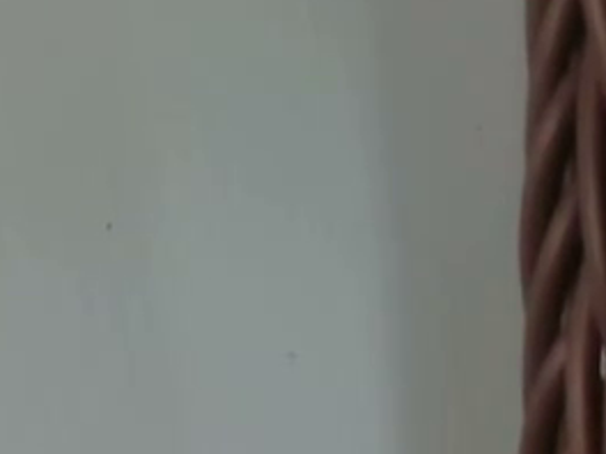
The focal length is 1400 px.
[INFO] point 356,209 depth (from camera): 274mm
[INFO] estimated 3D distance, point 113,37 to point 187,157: 25mm
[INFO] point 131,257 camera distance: 255mm
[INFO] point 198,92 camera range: 258mm
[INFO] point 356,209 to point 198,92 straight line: 40mm
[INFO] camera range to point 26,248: 246mm
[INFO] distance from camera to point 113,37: 250mm
